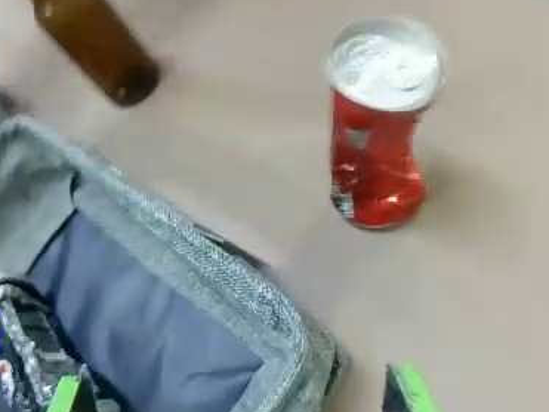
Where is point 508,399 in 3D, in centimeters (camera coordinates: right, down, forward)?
(12.3, 9.7, 24.8)

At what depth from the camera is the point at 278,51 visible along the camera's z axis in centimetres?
41.5

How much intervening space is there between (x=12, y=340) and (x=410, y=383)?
0.26 metres

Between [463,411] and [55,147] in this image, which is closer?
[463,411]

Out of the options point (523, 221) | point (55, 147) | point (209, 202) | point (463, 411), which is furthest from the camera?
point (209, 202)

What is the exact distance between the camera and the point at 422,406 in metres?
0.11

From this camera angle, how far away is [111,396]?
0.31 metres

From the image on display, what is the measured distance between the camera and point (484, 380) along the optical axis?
0.843 ft

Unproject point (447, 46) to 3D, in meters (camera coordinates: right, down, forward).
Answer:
(0.127, -0.116, 0.366)

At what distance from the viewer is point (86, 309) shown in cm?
34.5

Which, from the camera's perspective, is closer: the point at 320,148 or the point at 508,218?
the point at 508,218

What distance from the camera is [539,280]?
272 millimetres

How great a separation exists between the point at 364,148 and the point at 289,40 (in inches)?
7.70

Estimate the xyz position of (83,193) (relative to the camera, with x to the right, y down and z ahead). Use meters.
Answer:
(-0.142, -0.011, 0.385)

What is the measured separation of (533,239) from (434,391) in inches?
4.06

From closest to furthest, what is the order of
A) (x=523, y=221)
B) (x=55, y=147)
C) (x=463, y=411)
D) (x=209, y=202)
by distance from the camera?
(x=463, y=411) → (x=523, y=221) → (x=55, y=147) → (x=209, y=202)

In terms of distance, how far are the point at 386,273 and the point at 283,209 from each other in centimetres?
8.1

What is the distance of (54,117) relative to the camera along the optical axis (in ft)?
1.55

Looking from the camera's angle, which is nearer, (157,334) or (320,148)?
(157,334)

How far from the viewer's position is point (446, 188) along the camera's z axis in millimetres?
316

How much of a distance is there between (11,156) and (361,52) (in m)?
0.27

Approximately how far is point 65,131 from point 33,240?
11.9 centimetres

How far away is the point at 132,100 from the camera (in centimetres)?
43.6
